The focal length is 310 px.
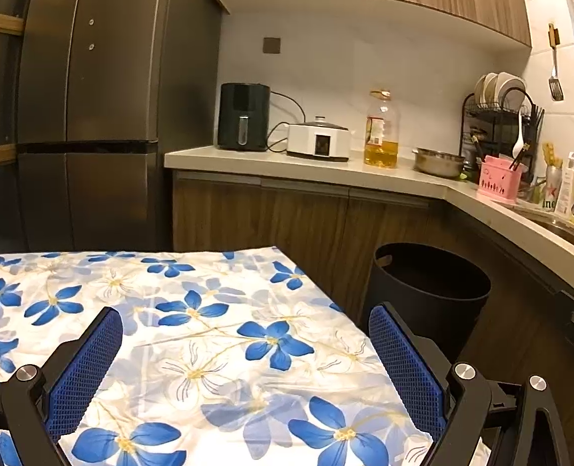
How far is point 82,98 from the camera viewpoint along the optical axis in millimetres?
797

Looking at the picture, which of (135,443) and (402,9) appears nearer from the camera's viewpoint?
(135,443)

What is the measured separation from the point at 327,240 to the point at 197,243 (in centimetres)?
46.6

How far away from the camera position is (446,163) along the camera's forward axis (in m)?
1.220

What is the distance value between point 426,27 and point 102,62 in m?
1.438

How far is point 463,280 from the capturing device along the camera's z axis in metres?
0.524

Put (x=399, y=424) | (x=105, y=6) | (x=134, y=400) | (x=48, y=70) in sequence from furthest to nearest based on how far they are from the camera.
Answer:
1. (x=48, y=70)
2. (x=105, y=6)
3. (x=399, y=424)
4. (x=134, y=400)

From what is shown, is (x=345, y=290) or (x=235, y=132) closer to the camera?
(x=345, y=290)

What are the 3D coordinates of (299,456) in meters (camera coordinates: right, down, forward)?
(0.019, 0.203, 0.225)

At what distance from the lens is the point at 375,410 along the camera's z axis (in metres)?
0.278

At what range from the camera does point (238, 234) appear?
1.062 m

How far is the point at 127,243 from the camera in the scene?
972mm

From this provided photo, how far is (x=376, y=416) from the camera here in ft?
0.890

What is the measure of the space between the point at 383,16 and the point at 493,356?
1.426m

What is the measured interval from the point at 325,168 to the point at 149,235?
625mm

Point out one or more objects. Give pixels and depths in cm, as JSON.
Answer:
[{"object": "blue-flower cloth", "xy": [160, 357], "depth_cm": 30.5}, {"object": "tall fridge", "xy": [115, 81], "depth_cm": 77.8}]

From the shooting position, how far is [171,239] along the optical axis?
3.636 ft

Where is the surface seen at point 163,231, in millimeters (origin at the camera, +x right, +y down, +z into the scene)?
(-444, -2, 1042)
